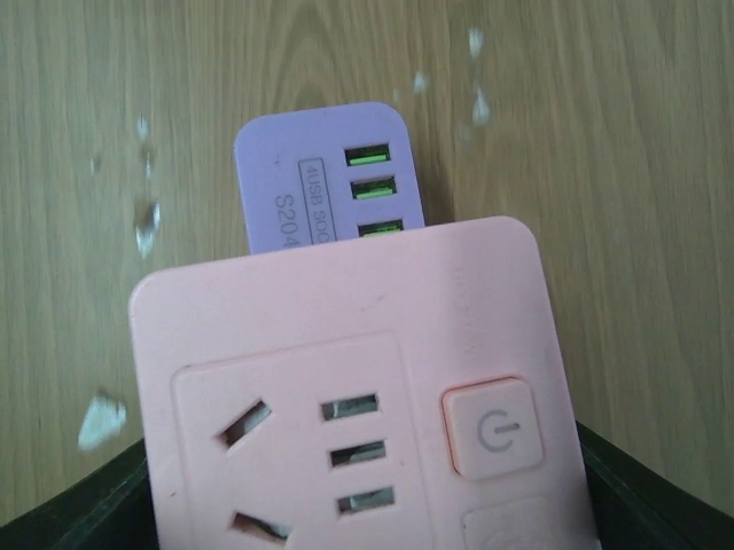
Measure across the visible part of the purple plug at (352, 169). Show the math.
Real span: about 4.5 cm
Opposite edges: (240, 188), (413, 160)
Span in pixels = sqrt((413 - 240)^2 + (188 - 160)^2) = 175 px
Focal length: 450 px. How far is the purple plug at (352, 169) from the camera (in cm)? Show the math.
Distance from the camera = focal length * real span / span in pixels = 450 * 4.5 / 175 = 11.6 cm
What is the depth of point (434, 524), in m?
0.060
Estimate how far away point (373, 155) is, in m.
0.118
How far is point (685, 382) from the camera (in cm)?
15.7
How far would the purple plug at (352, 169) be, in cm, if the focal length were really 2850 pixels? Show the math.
Distance from the camera = focal length * real span / span in pixels = 2850 * 4.5 / 175 = 73.3 cm
